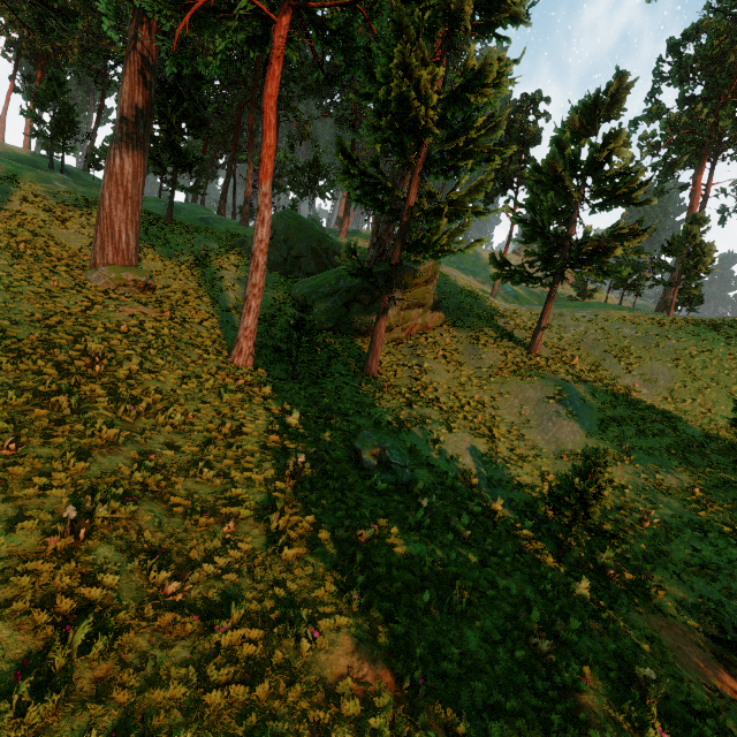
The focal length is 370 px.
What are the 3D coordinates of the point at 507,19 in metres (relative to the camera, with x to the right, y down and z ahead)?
(6.00, -15.10, 15.92)

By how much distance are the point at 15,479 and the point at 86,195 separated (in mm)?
33312

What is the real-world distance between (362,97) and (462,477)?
54.5ft

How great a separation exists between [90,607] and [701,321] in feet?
127

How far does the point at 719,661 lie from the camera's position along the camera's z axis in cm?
912

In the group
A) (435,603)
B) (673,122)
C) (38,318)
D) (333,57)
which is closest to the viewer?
(435,603)

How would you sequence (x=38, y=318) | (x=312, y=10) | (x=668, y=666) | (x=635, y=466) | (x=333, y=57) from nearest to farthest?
(x=668, y=666) < (x=38, y=318) < (x=635, y=466) < (x=312, y=10) < (x=333, y=57)

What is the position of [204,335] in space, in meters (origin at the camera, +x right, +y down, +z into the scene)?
(-7.28, -1.46, 16.34)

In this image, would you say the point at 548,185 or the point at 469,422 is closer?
the point at 469,422

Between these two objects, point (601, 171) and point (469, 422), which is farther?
point (601, 171)

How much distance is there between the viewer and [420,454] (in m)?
13.5

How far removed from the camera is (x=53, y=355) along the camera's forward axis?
1061cm

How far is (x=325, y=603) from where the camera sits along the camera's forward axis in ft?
22.2

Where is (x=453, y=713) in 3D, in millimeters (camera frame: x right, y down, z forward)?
(1310, 5338, 5703)

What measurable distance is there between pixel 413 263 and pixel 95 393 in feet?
45.2

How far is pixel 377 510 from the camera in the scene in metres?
9.55

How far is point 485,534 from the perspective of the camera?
10.3 m

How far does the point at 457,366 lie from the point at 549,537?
11.1 metres

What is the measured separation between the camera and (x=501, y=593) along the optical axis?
27.6ft

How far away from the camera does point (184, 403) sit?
11.3 meters

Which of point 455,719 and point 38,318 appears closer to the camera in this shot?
point 455,719

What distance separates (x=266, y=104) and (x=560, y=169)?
16538 mm

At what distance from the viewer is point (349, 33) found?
16922mm
